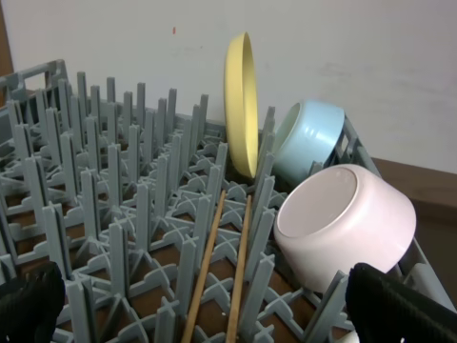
Q1. tool tip to the wooden chopstick located at (x=195, y=301), in tool frame
A1. 0.2 inches to the left, 5.2 inches down and 4.2 inches forward to reach the wooden chopstick located at (x=195, y=301).

Q2. sideways + vertical offset from gripper axis to the yellow plate located at (x=240, y=80)
A2. Shift 1.6 inches to the right and 0.6 inches up.

Q3. How far forward must the end effector still travel before its fingertips draw level with the white bowl located at (x=346, y=222)?
A3. Around 4.5 inches forward.

Q4. State the distance between the gripper fingertips and the light blue bowl located at (x=307, y=134).
A4. Distance is 11.7 inches.

Q5. Camera view: the white bowl located at (x=346, y=222) left or right of the gripper?
A5. For the white bowl located at (x=346, y=222), it's right.

